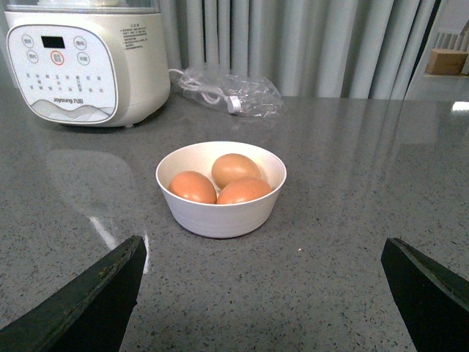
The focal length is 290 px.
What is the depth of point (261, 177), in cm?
29.6
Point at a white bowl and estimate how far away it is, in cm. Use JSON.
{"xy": [209, 220], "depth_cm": 23.3}
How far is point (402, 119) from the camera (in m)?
0.54
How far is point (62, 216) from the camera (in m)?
0.28
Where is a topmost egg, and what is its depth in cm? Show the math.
Pixel: (231, 166)
Edges: (211, 175), (254, 162)
Size in the image = sqrt((254 - 211)^2 + (175 - 162)^2) = 45 px
Real size: about 4.6 cm
Distance from the camera = focal length * real size / size in the image = 290 * 4.6 / 45 = 29.6 cm
